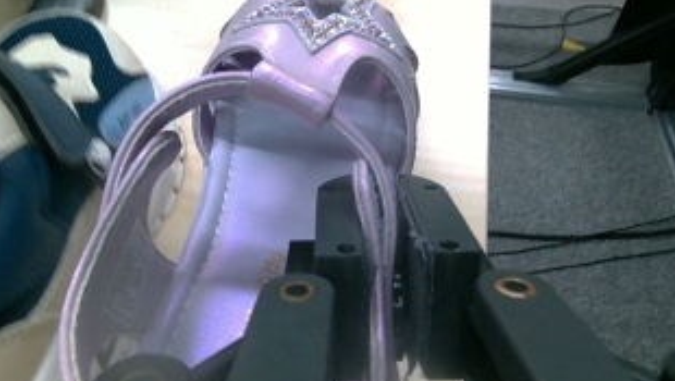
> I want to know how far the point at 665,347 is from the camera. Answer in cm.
Its depth is about 84.1 cm.
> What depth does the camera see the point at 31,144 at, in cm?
The depth is 12.3 cm.
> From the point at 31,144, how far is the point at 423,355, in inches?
That's roughly 4.4 in.
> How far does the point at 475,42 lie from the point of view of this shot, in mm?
Roughly 284 mm.
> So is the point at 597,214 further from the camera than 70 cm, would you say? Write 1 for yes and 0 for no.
1
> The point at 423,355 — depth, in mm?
Roughly 83 mm from the viewpoint.
